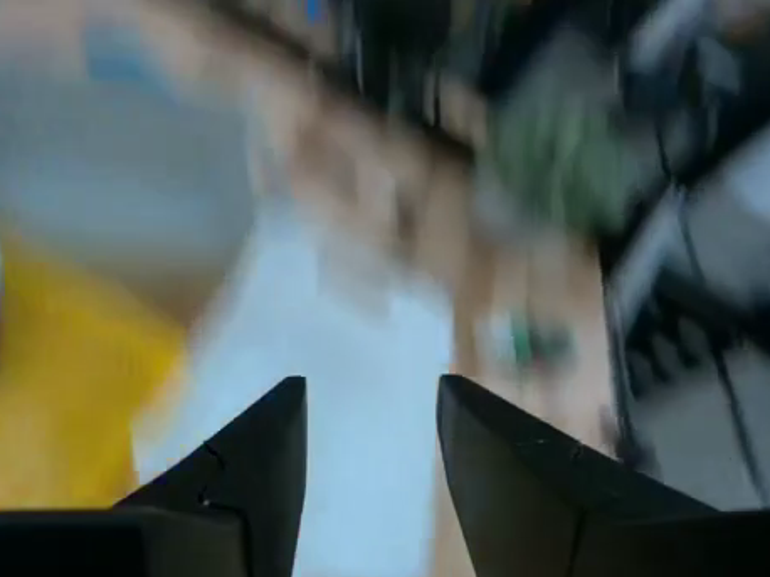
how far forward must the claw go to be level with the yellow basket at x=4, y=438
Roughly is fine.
14 cm.
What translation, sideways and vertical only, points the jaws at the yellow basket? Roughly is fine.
Left by 18 cm, down by 10 cm.
